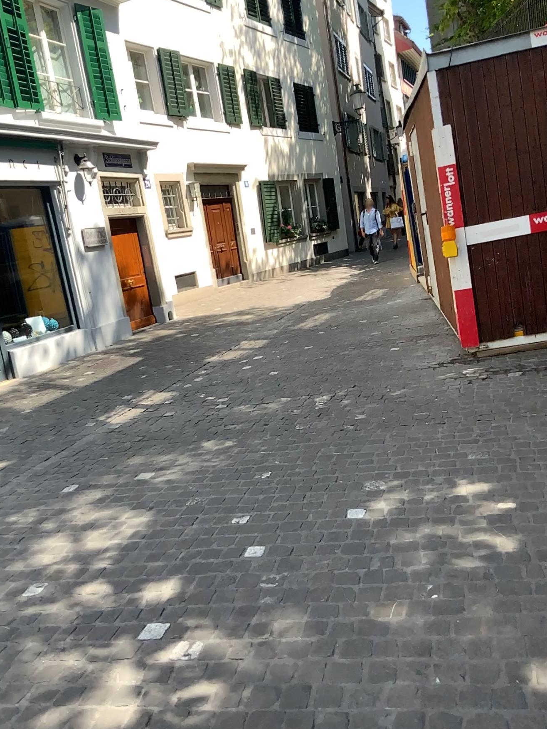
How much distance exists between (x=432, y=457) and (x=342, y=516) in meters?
0.75

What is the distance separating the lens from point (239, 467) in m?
4.06

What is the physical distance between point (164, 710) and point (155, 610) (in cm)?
59

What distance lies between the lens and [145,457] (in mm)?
4557

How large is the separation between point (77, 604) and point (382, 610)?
4.24ft

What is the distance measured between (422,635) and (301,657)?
0.40 m

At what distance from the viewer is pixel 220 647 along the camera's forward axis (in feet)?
7.59

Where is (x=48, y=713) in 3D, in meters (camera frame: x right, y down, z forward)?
(-0.72, 1.12, 2.15)

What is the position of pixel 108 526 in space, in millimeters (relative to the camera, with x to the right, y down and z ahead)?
(-874, 858, 3531)

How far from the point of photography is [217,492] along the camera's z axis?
372 centimetres

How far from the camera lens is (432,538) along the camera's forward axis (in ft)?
9.03

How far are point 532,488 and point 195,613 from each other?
5.17 ft

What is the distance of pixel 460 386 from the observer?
4823 mm

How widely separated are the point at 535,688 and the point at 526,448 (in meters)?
1.77

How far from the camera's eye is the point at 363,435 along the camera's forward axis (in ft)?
13.7

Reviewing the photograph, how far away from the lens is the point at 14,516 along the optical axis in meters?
3.91

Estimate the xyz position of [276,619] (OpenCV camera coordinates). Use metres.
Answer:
(0.01, 0.92, 2.41)

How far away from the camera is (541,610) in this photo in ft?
7.12
